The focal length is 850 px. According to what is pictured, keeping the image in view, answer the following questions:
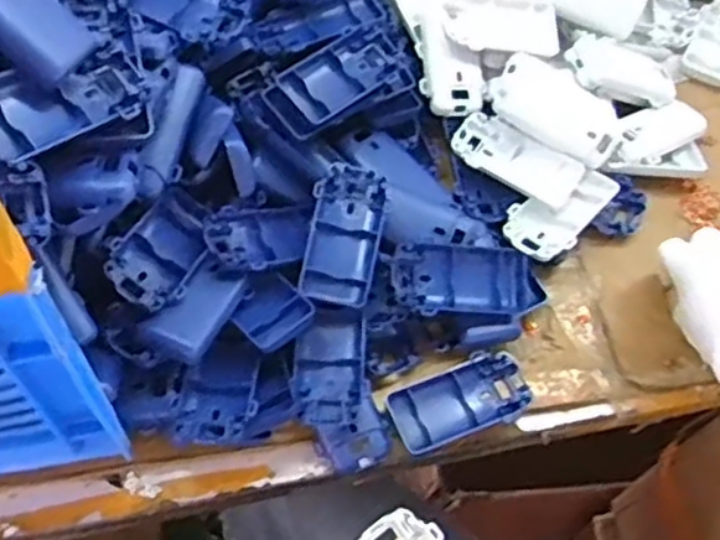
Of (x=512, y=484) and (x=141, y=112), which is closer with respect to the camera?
(x=141, y=112)

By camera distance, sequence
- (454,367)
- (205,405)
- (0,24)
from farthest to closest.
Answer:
(454,367), (205,405), (0,24)

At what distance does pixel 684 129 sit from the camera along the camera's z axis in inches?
26.55

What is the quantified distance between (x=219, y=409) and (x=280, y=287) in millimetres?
86

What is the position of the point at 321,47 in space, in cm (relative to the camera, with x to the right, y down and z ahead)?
(-2.7, -15.7, 60.0)

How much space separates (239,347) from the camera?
0.537 metres

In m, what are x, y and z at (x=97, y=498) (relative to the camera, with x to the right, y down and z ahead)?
(-0.166, 0.144, 0.533)

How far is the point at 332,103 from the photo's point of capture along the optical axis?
1.962ft

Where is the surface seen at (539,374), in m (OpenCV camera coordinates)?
(0.122, 0.071, 0.582)

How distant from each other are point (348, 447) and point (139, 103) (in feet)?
0.836

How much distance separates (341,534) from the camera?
0.699 metres

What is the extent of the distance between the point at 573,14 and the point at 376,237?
25.4cm

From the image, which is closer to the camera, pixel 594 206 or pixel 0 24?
pixel 0 24

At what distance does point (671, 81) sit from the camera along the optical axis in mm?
676

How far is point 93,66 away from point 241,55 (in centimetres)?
17.7

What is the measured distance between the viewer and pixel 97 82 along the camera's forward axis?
17.77 inches

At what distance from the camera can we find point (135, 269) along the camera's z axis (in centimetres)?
51.8

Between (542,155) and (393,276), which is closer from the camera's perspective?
(393,276)

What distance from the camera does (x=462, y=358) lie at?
584 mm

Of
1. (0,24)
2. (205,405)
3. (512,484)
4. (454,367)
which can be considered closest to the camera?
(0,24)

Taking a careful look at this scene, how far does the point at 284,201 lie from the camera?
584mm

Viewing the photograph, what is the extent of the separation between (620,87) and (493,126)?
4.11 inches

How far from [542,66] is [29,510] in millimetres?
471
